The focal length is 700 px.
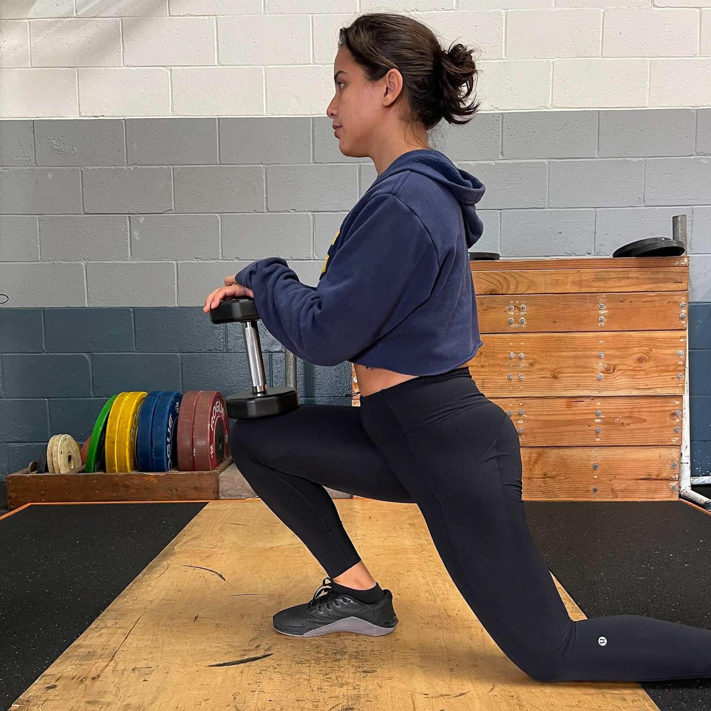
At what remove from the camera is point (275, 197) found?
11.9 feet

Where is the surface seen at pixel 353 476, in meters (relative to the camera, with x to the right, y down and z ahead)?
(0.00, 0.26, 1.53)

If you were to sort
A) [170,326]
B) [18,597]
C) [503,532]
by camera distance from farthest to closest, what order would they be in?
[170,326] > [18,597] > [503,532]

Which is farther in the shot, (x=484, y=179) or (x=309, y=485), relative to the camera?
(x=484, y=179)

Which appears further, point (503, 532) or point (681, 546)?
point (681, 546)

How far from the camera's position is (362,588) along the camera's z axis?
166cm

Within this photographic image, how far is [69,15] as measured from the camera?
11.8 feet

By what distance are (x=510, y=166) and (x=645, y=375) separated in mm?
1256

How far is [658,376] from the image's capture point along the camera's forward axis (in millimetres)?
3084

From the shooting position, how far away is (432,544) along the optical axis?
2467 millimetres

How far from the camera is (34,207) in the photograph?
144 inches

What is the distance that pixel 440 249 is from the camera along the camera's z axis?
133 cm

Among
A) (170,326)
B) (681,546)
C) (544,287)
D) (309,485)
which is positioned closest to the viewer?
(309,485)

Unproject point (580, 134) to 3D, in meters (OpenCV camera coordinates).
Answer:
(1.13, -1.11, 3.54)

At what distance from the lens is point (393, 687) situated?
1420 millimetres

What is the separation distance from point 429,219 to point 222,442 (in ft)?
7.59

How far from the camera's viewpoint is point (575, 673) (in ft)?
4.48

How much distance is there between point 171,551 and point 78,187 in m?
2.15

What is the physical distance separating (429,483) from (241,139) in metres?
2.70

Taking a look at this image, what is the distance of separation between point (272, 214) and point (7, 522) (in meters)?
1.89

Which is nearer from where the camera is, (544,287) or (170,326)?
(544,287)

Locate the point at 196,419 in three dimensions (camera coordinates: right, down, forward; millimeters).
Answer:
(-727, 291, 3221)

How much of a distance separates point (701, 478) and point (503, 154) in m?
1.89
